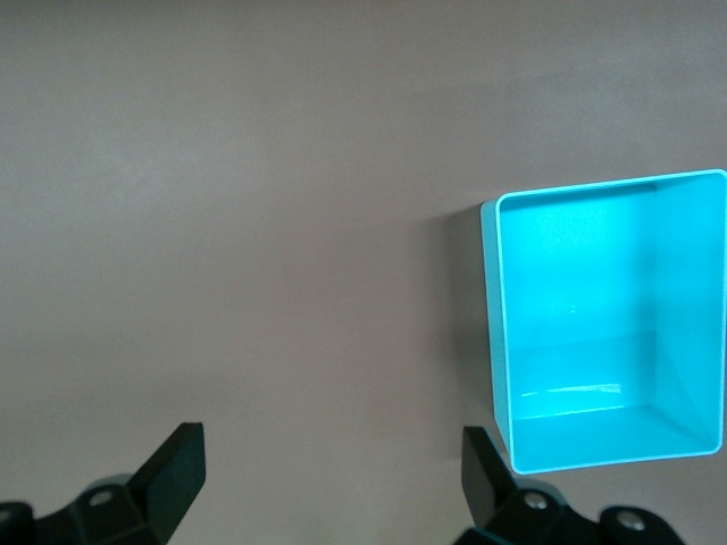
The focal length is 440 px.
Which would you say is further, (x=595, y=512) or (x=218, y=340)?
(x=595, y=512)

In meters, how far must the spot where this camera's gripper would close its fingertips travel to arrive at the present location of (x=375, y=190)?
0.416

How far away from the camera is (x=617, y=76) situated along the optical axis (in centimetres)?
52.3

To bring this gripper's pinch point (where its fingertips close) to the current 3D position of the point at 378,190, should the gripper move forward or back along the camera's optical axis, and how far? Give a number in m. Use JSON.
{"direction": "forward", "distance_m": 0.382}

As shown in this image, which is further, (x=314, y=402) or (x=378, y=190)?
(x=314, y=402)

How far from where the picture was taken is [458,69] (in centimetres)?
52.1

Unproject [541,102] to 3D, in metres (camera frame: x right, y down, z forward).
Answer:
(0.211, -0.207, 0.528)

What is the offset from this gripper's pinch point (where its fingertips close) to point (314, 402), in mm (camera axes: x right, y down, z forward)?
(-60, 114, 432)

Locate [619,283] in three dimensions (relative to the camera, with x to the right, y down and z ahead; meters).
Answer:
(0.330, 0.012, 0.569)

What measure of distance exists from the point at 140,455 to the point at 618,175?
2.417 feet

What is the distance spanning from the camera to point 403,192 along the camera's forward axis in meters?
0.547

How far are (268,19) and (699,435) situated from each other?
71.2cm

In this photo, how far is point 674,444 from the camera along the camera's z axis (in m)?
0.515

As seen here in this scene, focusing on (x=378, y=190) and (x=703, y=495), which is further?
(x=703, y=495)

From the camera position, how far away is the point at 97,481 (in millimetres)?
615

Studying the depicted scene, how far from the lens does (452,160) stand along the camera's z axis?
1.771 feet

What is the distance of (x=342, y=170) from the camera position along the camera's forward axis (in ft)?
1.775

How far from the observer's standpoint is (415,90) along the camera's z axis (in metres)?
0.524

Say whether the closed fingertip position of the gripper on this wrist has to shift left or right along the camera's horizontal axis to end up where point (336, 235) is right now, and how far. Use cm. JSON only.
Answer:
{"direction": "left", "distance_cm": 2.6}

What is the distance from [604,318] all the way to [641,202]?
0.508ft

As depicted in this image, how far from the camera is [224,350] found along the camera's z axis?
0.581 metres

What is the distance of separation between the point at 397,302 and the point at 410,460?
0.748 feet

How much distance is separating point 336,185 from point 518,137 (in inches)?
9.05

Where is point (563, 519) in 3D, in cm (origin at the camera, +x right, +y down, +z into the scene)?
(4.6, 5.7, 10.1)

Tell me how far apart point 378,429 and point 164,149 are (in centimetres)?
45.8
